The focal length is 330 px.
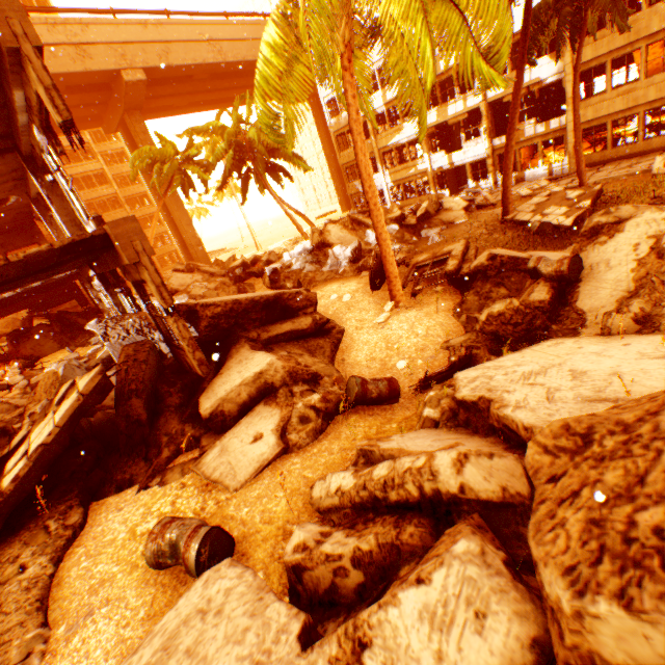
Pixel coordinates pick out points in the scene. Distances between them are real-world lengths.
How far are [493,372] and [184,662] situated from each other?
451 cm

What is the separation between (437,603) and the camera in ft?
6.42

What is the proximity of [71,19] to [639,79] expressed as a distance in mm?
34810

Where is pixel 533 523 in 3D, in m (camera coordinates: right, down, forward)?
(1.14, 1.08, 1.88)

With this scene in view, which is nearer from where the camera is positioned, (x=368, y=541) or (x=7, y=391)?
(x=368, y=541)

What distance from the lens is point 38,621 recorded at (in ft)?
12.1

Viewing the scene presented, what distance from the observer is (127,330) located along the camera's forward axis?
8297mm

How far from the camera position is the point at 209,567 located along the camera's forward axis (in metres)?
3.51

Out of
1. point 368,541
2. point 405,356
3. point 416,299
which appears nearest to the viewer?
point 368,541

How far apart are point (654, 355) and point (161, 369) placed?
8.55m

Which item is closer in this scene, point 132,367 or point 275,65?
point 275,65

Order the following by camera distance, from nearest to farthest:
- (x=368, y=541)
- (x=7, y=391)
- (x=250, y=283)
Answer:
(x=368, y=541) < (x=7, y=391) < (x=250, y=283)

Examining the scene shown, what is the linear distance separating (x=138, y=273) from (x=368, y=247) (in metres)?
12.2

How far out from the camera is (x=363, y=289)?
37.5 ft

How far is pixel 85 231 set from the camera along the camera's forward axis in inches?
350

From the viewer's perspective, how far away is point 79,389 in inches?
214

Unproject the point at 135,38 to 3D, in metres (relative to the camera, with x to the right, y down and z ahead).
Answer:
(-14.48, -21.59, 24.45)

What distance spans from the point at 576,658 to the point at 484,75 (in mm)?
7222

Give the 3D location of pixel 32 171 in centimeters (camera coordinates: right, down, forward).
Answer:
(-731, -392, 811)

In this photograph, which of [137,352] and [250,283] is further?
[250,283]

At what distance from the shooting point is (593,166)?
815 inches

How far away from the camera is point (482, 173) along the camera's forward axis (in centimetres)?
3319

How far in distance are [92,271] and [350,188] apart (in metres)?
29.9
